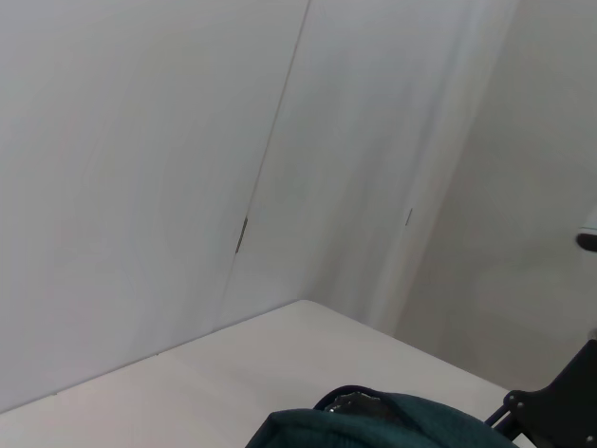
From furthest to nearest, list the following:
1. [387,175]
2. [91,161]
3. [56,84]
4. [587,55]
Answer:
1. [587,55]
2. [387,175]
3. [91,161]
4. [56,84]

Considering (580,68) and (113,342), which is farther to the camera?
(580,68)

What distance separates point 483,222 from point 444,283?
0.625ft

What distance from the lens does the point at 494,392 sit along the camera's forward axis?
82.4cm

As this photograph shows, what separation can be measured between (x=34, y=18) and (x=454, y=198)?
1.324 meters

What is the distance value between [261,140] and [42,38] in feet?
0.923

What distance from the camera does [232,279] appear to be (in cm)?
65.6

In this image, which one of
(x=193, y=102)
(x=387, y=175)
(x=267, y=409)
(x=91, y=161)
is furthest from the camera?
(x=387, y=175)

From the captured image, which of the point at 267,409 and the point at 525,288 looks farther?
the point at 525,288

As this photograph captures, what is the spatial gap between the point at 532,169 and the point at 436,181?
0.893 ft

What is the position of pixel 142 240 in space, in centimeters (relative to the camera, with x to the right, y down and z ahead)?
(-13.1, 1.4, 48.8)

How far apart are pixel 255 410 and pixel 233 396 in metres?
0.027

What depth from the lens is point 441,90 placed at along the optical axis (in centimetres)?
110.8

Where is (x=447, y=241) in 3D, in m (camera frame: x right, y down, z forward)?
(0.395, 0.047, 1.543)

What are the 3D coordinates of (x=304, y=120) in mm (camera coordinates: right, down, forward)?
(6, -119, 660)

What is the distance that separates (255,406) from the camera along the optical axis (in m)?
0.565

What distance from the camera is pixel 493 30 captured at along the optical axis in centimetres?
129.2

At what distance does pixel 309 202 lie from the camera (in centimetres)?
76.2

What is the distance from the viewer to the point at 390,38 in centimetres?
79.0

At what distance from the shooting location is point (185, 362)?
59.0 cm

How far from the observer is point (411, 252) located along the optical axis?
142.3 cm

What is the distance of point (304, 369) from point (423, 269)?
0.958 m
